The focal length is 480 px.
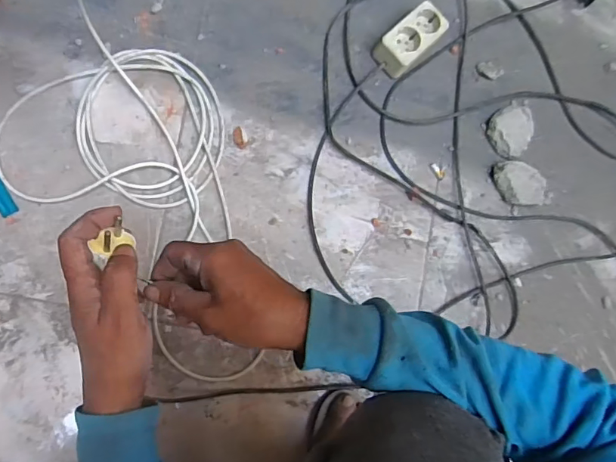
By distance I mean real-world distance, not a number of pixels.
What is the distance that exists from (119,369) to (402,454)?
0.191 m

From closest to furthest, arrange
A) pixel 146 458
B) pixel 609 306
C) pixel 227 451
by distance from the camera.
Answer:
pixel 146 458 < pixel 227 451 < pixel 609 306

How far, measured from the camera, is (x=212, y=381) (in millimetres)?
633

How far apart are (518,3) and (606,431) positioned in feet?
2.532

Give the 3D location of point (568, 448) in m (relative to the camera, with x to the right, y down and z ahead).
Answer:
(0.166, 0.142, 0.317)

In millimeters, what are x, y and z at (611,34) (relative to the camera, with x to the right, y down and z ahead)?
(508, -327, 931)

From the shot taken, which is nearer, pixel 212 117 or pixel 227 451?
pixel 227 451

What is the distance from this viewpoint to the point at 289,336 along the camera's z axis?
331mm

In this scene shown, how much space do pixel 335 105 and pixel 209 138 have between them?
200 mm

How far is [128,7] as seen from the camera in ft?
2.259

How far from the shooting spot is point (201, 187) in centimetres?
67.2

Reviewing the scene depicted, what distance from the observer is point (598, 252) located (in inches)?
33.26

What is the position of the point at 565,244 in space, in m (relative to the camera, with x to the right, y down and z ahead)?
(0.410, 0.028, 0.835)

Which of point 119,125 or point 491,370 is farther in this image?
point 119,125

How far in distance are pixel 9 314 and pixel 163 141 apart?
31.5 centimetres

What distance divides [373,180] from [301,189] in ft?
0.370

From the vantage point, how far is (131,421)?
315 mm

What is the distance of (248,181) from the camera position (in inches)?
27.44

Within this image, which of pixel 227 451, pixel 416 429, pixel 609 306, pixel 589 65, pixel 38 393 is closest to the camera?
pixel 416 429

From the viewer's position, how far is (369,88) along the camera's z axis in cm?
77.3

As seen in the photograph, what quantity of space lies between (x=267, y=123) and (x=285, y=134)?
0.031m

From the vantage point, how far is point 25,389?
55.9 cm

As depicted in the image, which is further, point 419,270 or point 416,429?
point 419,270
